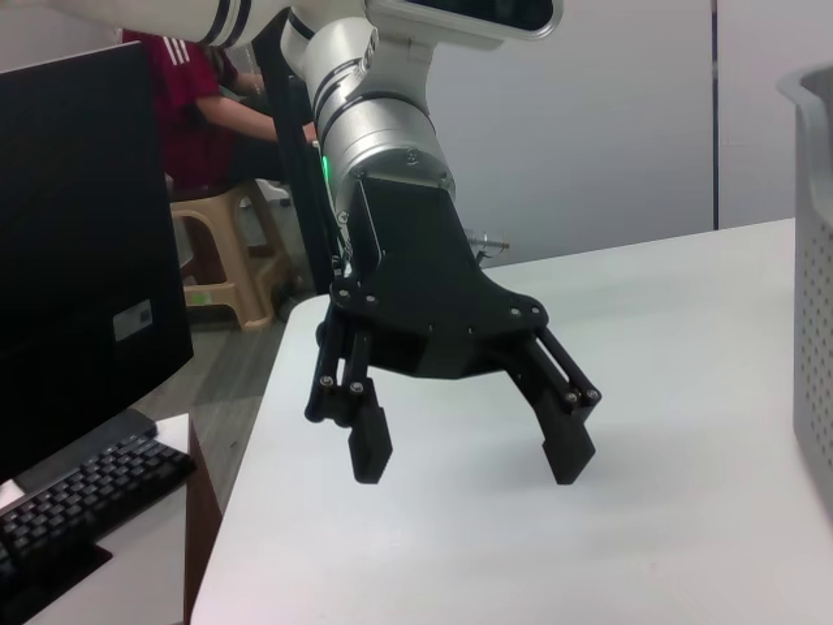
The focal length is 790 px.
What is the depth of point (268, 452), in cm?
51.2
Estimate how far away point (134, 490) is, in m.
0.807
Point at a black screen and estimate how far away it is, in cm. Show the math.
Pixel: (78, 249)
Opposite edges: (96, 52), (96, 426)
Size in pixels = 426 - 52 = 374 px
Physical size: about 36.0 cm
Depth = focal length * physical size / size in pixels = 790 * 36.0 / 374 = 76.0 cm
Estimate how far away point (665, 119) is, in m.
0.773
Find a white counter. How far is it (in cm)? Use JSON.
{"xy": [677, 431], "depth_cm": 45.6}
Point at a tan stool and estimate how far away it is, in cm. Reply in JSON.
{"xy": [228, 267], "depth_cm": 235.2}
